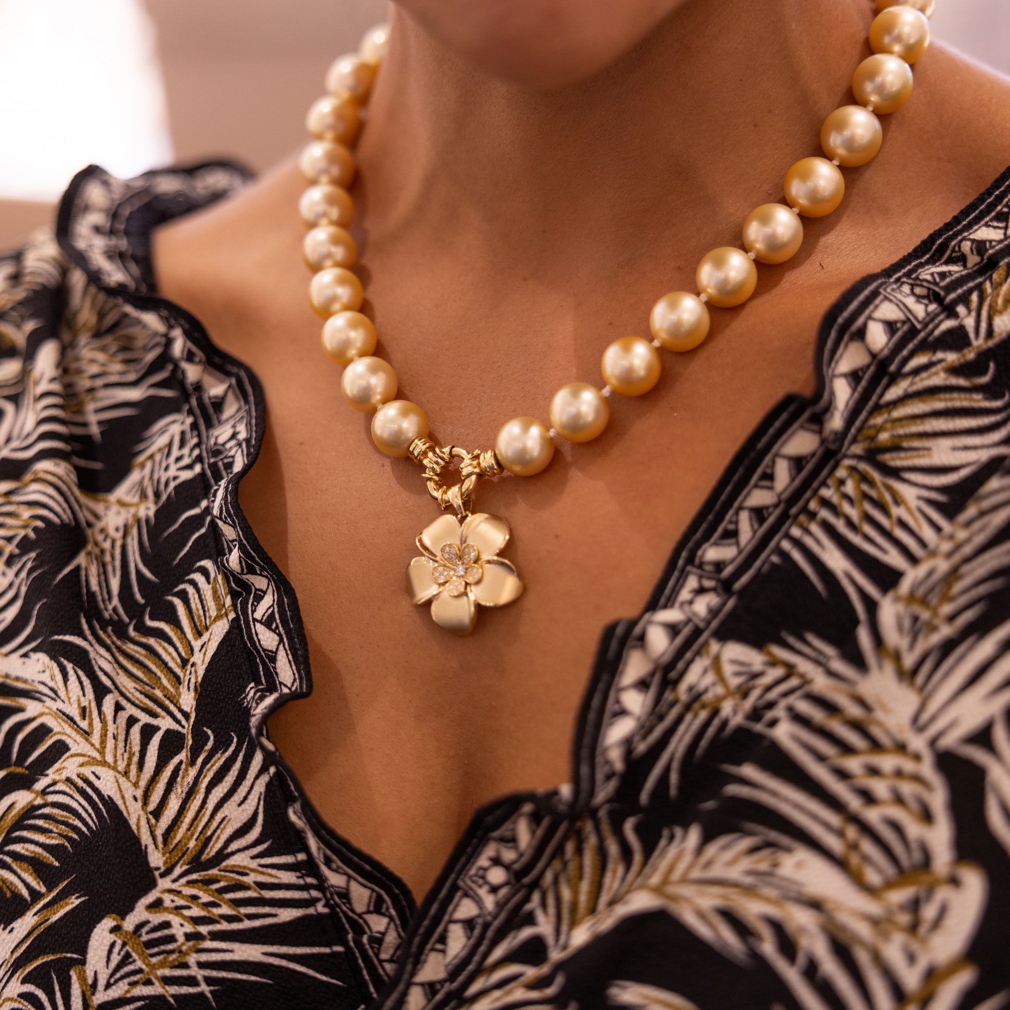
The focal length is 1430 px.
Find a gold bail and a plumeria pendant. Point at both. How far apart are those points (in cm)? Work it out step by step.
Gold bail: at (467, 472), depth ≈ 28.5 cm
Plumeria pendant: at (463, 570), depth ≈ 27.5 cm
Gap across the image ≈ 1.9 cm
Depth gap = 28.5 - 27.5 = 1.0 cm
Straight-line distance = √(gap across the image² + depth gap²) = √(1.9² + 1.0²) = 2.1 cm
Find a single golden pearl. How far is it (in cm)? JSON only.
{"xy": [851, 135], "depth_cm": 27.9}
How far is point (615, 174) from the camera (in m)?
0.286
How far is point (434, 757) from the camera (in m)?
0.269
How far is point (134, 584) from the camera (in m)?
0.294
